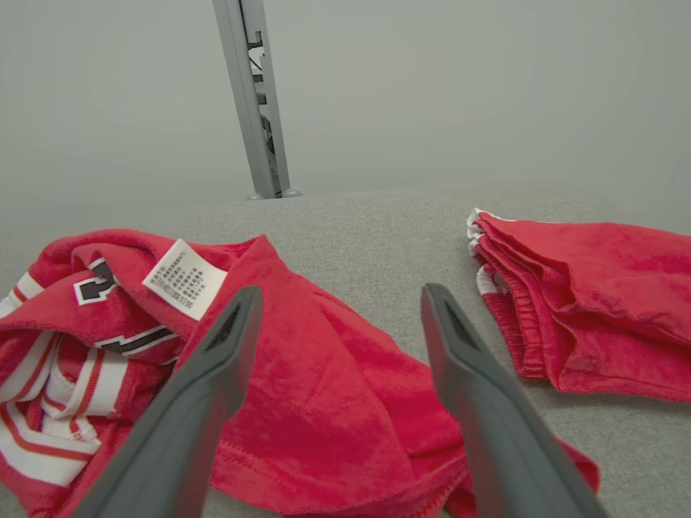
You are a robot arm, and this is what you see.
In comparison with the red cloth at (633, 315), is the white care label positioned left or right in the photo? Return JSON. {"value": "left"}
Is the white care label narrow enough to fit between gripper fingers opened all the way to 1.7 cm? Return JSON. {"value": false}
